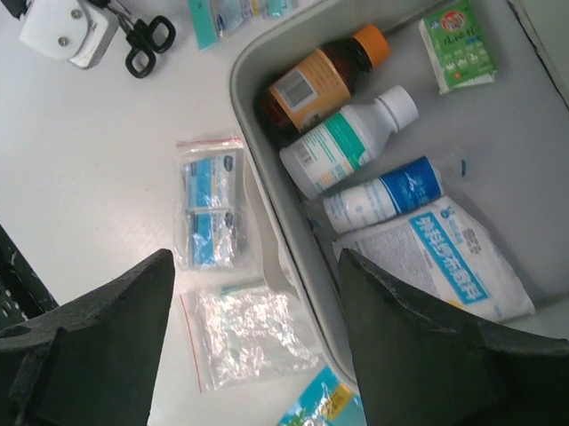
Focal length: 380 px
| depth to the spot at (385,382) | 9.8 cm. |
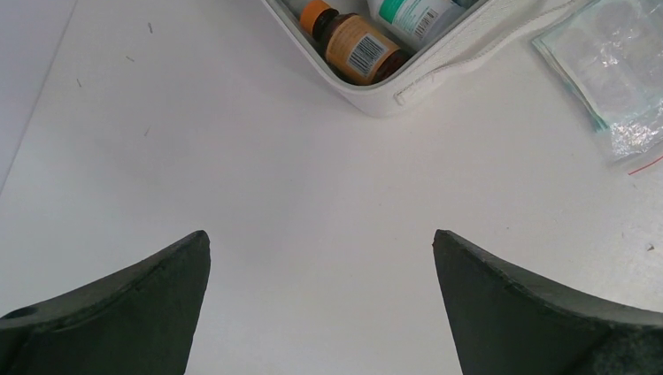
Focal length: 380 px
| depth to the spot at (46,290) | 46.6 cm. |
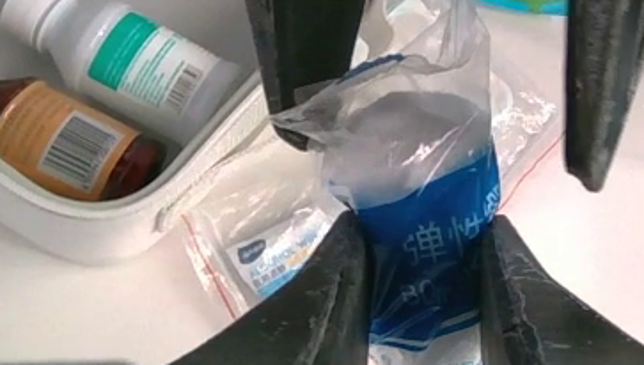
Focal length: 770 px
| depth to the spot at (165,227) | 35.0 cm. |
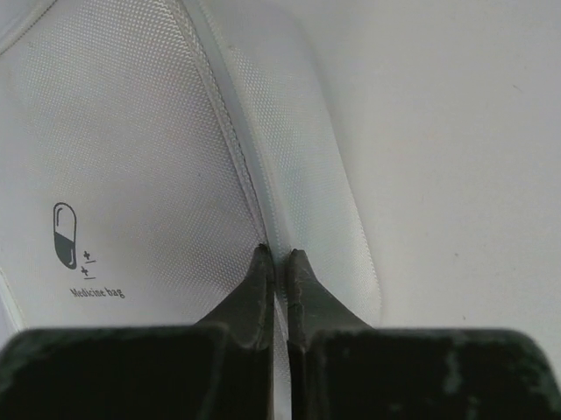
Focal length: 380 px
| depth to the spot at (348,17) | 18.7 cm. |
